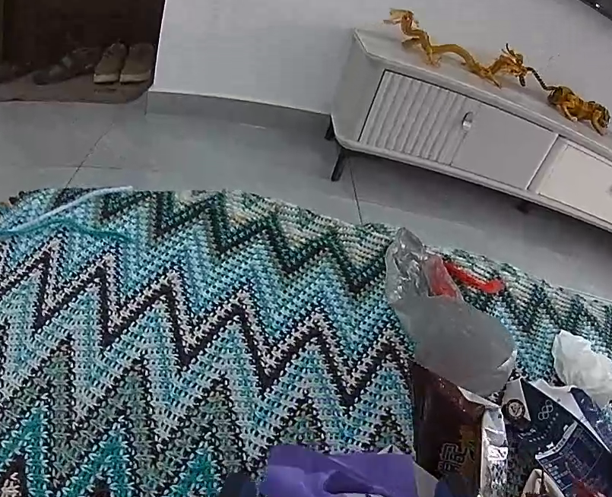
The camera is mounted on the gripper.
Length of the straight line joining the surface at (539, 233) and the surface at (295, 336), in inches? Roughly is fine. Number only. 59
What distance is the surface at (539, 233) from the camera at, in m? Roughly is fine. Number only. 1.51
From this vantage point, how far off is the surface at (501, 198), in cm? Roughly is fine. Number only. 162
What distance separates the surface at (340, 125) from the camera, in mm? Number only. 1328
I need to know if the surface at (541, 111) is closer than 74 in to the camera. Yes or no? yes
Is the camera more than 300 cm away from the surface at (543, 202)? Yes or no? no
